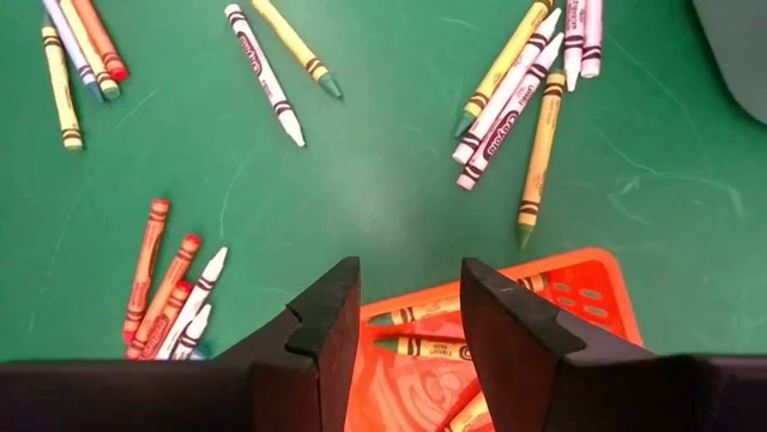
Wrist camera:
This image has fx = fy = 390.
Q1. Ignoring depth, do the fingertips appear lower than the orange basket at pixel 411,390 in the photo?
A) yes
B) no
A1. B

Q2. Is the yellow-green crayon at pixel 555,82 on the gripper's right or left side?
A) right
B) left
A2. A

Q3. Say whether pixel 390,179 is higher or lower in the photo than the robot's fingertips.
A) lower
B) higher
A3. B

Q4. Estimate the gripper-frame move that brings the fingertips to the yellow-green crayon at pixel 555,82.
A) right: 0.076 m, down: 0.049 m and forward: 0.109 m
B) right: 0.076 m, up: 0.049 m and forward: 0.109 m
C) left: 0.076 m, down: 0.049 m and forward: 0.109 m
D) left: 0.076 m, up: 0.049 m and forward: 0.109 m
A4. B

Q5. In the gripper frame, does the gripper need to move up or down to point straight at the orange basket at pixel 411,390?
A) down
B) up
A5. A

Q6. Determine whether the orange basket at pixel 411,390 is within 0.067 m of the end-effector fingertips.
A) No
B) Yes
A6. A

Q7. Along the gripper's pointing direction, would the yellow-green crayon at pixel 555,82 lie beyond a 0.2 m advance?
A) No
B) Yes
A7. A

